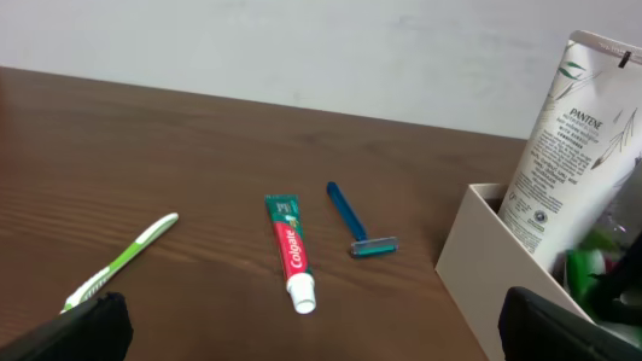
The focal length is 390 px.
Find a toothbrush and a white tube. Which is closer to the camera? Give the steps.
Toothbrush: at (92, 285), depth ~ 28.9 cm
White tube: at (618, 98), depth ~ 20.8 cm
Compare the depths: 20.8 < 28.9
Answer: white tube
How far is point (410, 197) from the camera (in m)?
0.443
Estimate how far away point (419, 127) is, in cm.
60.9
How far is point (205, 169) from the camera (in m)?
0.449
